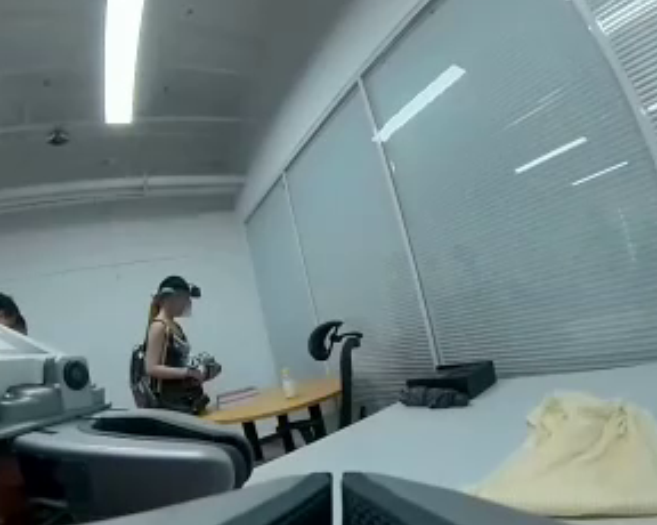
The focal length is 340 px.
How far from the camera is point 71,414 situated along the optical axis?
0.16 metres

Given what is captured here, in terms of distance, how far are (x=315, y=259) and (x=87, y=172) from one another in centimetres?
255.1

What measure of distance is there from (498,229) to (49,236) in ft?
12.47

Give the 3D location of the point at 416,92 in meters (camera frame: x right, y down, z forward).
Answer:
(0.408, -0.813, 1.535)

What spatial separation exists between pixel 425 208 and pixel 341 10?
1.44 meters

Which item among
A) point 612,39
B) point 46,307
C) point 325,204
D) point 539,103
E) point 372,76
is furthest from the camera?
point 46,307

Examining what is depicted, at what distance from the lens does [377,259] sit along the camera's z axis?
1884 mm

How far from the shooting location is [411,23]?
4.883ft

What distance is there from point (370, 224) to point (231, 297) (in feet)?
6.77

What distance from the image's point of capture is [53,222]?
297.2 centimetres

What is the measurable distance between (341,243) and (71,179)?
9.275 ft

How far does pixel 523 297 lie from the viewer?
1.17 m

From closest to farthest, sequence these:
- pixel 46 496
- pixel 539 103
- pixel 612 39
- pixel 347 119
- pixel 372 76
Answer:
pixel 46 496
pixel 612 39
pixel 539 103
pixel 372 76
pixel 347 119

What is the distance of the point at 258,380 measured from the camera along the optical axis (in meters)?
3.27

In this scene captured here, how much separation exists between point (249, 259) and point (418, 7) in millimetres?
2850

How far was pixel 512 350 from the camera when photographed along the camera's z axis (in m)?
1.22

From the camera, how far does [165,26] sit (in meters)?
2.46

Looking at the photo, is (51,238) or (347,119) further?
(51,238)

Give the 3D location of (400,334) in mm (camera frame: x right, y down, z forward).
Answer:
(380, 379, 1768)

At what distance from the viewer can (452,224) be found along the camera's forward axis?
1.44 metres

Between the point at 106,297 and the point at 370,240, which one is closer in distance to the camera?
the point at 370,240

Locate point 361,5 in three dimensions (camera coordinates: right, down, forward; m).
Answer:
(0.176, -1.490, 1.768)

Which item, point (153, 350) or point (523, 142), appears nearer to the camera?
point (523, 142)
